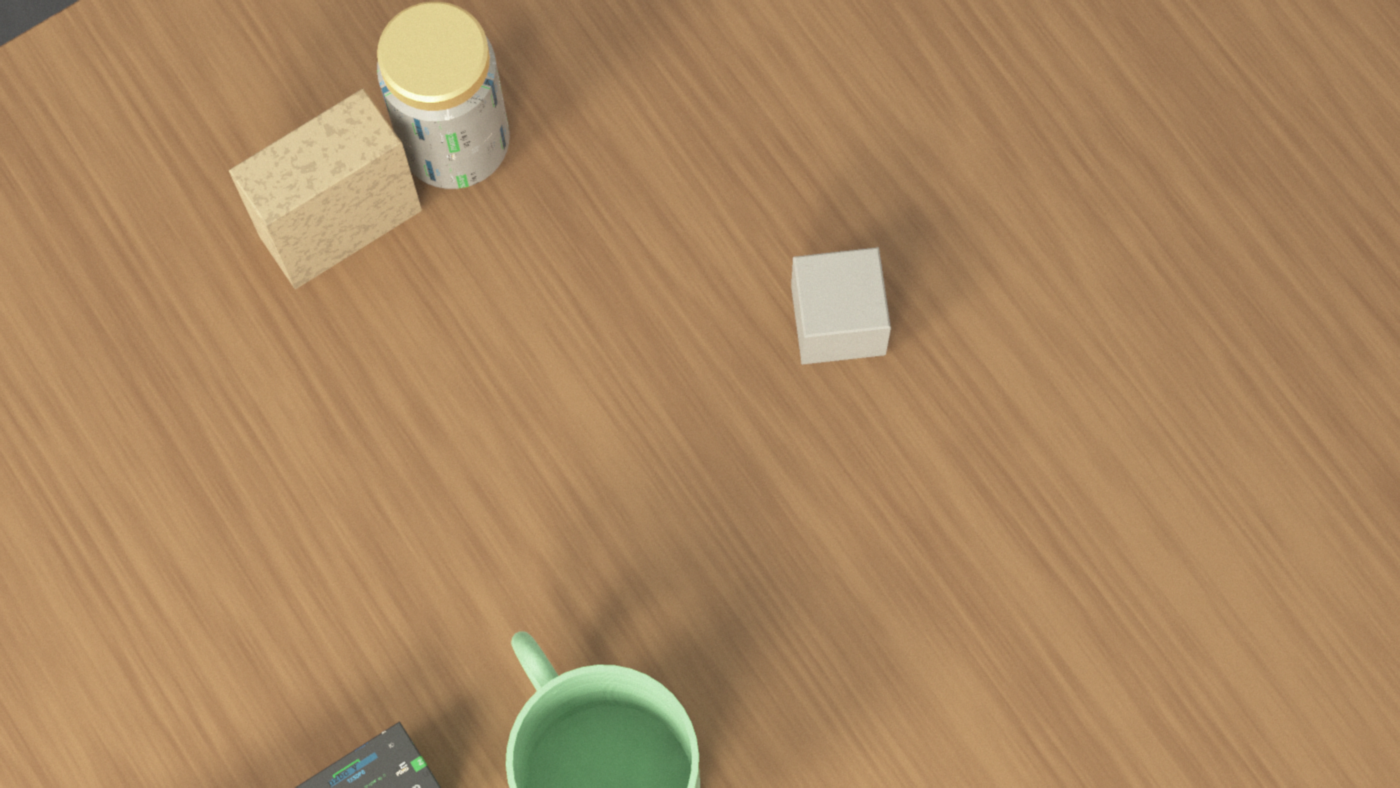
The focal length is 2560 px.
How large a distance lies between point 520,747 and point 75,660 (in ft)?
0.808

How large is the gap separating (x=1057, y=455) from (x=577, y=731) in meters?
0.286

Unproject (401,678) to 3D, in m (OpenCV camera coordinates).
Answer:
(-0.151, 0.144, 1.296)

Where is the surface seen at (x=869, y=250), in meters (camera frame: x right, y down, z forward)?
(0.087, -0.074, 1.318)

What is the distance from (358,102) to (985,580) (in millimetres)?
401

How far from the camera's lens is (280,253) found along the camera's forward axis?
1312 mm

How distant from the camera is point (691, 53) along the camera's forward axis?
140.2 centimetres

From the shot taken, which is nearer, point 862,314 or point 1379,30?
point 862,314

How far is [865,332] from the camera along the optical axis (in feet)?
4.291

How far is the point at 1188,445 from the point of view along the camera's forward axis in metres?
1.330

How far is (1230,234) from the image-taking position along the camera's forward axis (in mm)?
1367

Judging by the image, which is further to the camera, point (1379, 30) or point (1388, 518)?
point (1379, 30)

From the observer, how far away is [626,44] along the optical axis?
55.29 inches

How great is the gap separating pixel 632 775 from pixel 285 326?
11.94 inches

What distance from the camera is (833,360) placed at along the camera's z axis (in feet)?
4.412

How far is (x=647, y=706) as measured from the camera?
4.149 ft
